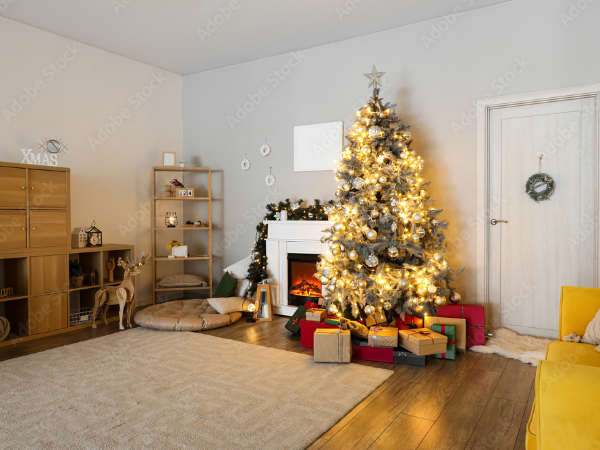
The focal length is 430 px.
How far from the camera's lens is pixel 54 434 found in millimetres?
2330

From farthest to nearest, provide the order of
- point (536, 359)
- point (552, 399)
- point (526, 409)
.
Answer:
point (536, 359) → point (526, 409) → point (552, 399)

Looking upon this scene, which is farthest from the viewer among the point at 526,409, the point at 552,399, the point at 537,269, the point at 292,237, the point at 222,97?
the point at 222,97

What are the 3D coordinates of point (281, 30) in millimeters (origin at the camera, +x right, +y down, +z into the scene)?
(-203, -2185, 4823)

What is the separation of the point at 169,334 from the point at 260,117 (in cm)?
301

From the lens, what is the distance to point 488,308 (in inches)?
170

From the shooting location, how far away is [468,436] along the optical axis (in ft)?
7.59

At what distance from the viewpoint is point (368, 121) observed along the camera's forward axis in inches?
163

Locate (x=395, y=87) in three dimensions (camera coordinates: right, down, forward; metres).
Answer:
(1.05, -1.51, 4.72)

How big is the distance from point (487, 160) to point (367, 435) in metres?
3.04

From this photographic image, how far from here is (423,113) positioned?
4.59 m

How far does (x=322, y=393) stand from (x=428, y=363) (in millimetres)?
1086

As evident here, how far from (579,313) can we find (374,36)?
3.56 meters

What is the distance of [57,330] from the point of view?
14.5 feet

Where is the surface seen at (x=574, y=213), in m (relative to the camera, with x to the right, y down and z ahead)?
(2.53, -0.11, 3.93)

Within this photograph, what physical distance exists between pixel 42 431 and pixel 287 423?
1.34 m

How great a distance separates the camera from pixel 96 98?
17.5ft

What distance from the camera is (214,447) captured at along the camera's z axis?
221cm

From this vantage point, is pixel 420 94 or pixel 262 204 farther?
pixel 262 204

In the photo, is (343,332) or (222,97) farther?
(222,97)

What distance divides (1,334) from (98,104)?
2.86 m

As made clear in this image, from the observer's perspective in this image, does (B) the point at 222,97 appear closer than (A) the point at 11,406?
No

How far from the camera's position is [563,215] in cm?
398
